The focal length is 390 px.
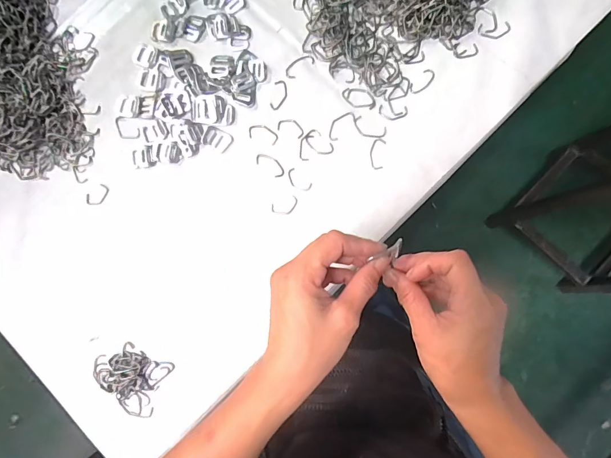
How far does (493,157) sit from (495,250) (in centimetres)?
29.8

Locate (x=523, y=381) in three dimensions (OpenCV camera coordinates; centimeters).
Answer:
(67.3, 47.2, 119.8)

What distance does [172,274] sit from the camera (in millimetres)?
447

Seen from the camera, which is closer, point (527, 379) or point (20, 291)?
point (20, 291)

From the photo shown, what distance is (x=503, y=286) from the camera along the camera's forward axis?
4.005 feet

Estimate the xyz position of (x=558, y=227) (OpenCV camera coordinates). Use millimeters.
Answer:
(788, -6, 1204)

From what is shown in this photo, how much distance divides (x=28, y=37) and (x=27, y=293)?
1.036 ft

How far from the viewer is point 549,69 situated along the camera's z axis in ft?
1.454

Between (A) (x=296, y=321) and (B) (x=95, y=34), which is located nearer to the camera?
(A) (x=296, y=321)

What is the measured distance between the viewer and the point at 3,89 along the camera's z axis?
1.526 ft

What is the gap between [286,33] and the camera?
18.46 inches

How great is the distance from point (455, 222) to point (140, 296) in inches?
40.42

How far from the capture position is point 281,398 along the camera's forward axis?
254 millimetres

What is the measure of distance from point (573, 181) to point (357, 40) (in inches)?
39.31

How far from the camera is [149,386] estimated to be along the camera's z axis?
43.3cm

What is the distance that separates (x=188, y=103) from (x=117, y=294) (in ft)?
0.790

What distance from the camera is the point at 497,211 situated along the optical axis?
4.021 ft

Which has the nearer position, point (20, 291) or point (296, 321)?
point (296, 321)

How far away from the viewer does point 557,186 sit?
1146 mm

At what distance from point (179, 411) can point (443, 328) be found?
0.316 meters

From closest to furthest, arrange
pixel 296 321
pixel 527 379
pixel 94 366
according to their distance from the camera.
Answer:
pixel 296 321 → pixel 94 366 → pixel 527 379

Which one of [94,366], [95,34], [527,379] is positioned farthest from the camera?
[527,379]

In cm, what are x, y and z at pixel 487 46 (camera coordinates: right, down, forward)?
(21.2, -21.4, 45.2)
